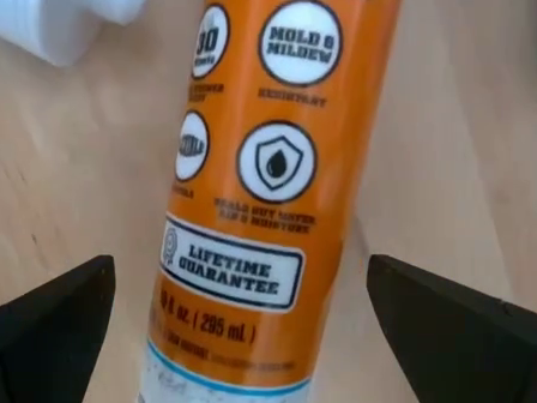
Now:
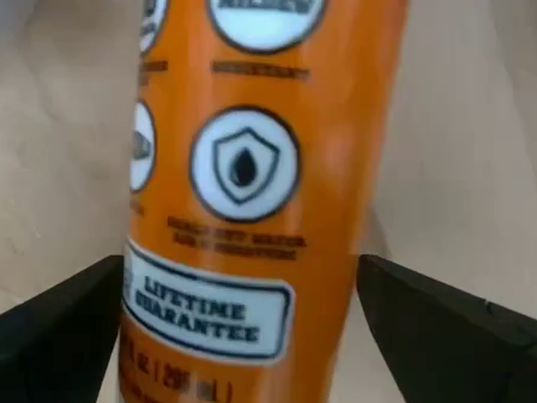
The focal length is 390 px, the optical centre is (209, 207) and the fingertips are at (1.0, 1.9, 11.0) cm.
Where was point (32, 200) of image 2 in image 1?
[77, 191]
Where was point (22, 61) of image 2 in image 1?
[82, 79]
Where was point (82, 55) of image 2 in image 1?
[131, 77]
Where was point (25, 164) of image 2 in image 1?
[74, 162]
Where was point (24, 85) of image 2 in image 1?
[80, 98]
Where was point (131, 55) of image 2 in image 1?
[181, 80]
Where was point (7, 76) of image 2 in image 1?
[69, 89]
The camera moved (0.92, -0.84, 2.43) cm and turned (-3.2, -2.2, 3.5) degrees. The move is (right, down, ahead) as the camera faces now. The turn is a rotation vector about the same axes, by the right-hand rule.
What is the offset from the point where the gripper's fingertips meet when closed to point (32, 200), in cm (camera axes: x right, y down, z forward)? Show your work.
Same point in image 1: (77, 191)
Lens distortion: small
Corrected for the turn = (77, 191) rotated by (3.2, 2.2, -3.5) degrees = (92, 177)
Parallax in x = 92 - 32 = 60 px
Pixels from centre = 92 - 209 = -117 px
Depth = (focal length · move right - pixels from centre · move ahead) / parallax = (390 · 0.92 - (-117) · 2.43) / 60 = (358.8 - (-284.31)) / 60 = 643.11 / 60 = 10.7 cm
Right of the camera = (x - centre x) · depth / focal length = (32 - 209) · 10.7 / 390 = -4.9 cm
Down from the camera = (y - centre y) · depth / focal length = (200 - 207) · 10.7 / 390 = -0.2 cm
Offset = (right, down, depth) - fingertips = (-4.9, -0.2, 10.7) - (1.0, 1.9, 11.0) = (-5.9, -2.1, -0.3) cm
Between the fingers? no
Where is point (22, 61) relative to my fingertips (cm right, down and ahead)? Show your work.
Same point in image 1: (82, 79)
Lens distortion: small
Corrected for the turn = (82, 79) rotated by (3.2, 2.2, -3.5) degrees = (88, 64)
Parallax in x = 88 - 22 = 66 px
Pixels from centre = 88 - 209 = -121 px
Depth = (focal length · move right - pixels from centre · move ahead) / parallax = (390 · 0.92 - (-121) · 2.43) / 66 = (358.8 - (-294.03)) / 66 = 652.83 / 66 = 9.9 cm
Right of the camera = (x - centre x) · depth / focal length = (22 - 209) · 9.9 / 390 = -4.7 cm
Down from the camera = (y - centre y) · depth / focal length = (61 - 207) · 9.9 / 390 = -3.7 cm
Offset = (right, down, depth) - fingertips = (-4.7, -3.7, 9.9) - (1.0, 1.9, 11.0) = (-5.7, -5.6, -1.1) cm
Between the fingers? no
